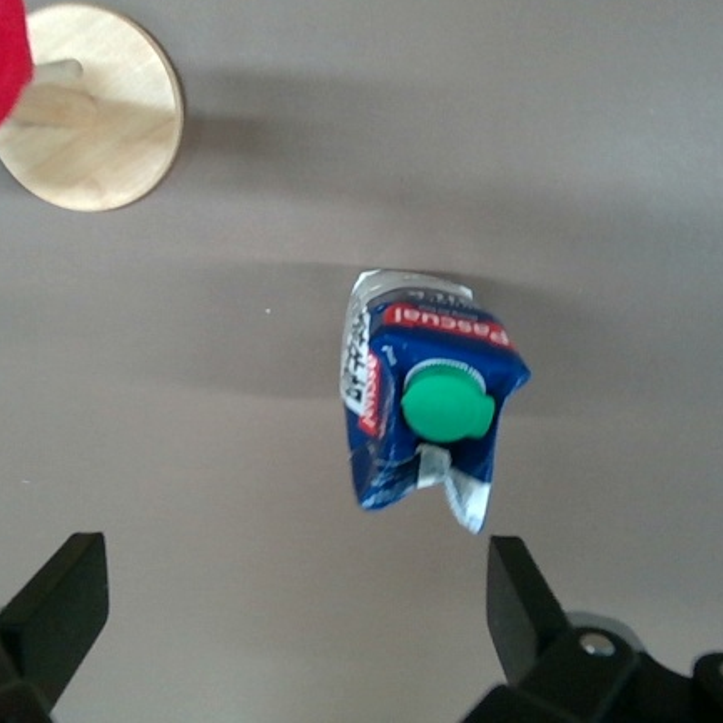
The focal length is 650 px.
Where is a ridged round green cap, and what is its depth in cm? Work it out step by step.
Pixel: (449, 406)
Opposite edges: (401, 404), (495, 404)
Apparent span = 495 - 401 = 94 px
True span ≈ 3.6 cm
Depth = focal length × true span / apparent span = 650 × 3.6 / 94 = 24.9 cm
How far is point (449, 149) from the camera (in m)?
0.415
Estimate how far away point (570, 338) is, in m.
0.443
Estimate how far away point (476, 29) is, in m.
0.396
